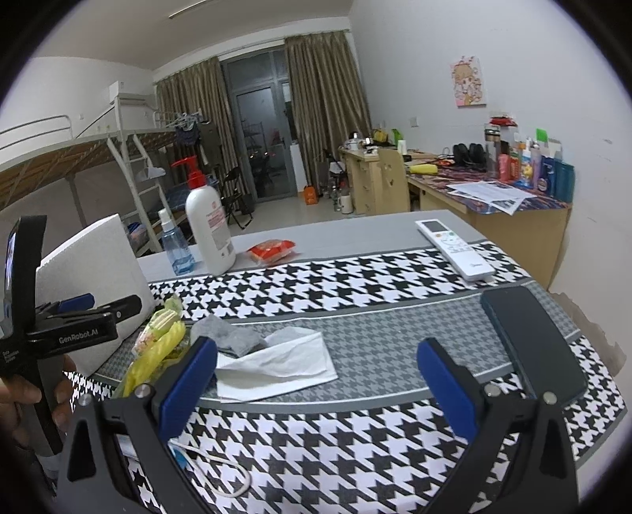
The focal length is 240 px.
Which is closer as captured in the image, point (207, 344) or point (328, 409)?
point (207, 344)

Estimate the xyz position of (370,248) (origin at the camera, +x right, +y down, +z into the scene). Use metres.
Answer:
(0.088, -0.033, 0.384)

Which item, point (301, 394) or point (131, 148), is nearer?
point (301, 394)

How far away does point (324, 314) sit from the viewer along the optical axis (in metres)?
0.27

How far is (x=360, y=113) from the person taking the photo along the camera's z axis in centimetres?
306.0

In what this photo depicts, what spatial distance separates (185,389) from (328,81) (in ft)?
13.10

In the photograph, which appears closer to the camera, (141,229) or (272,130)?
(141,229)

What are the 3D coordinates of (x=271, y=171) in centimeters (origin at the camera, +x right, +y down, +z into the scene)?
(-73.9, -161.7, 372.9)

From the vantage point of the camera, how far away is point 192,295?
344 millimetres

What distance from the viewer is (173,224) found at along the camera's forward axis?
0.39m

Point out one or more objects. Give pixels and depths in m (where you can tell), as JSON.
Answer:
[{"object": "dark phone", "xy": [533, 344]}, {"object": "white remote", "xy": [454, 249], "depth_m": 0.303}, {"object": "grey sock", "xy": [229, 336], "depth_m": 0.216}, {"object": "white tissue", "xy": [277, 366], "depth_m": 0.189}]

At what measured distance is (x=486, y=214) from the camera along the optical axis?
491 mm

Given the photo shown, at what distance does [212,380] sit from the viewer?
20.3cm

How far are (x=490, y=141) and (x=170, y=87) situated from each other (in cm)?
451.0

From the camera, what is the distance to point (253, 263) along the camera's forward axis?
402 mm

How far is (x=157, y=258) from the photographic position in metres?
0.52

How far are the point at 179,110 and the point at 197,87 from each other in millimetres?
512

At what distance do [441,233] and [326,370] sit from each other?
0.29 m
